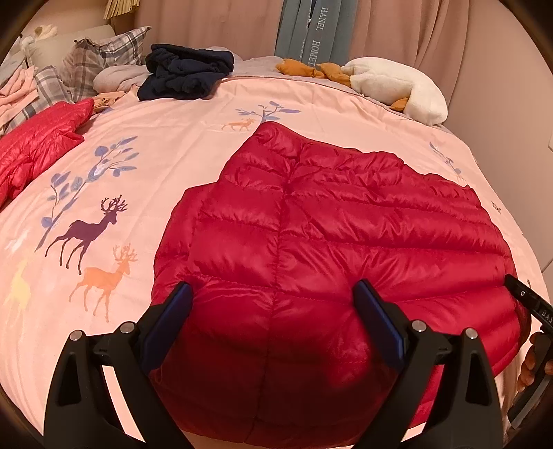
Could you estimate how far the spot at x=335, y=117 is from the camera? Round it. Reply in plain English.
Depth: 53 cm.

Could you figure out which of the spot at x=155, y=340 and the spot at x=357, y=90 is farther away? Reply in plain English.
The spot at x=357, y=90, I'd say.

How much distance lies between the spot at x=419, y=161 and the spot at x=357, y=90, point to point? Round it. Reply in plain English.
Approximately 44 cm.

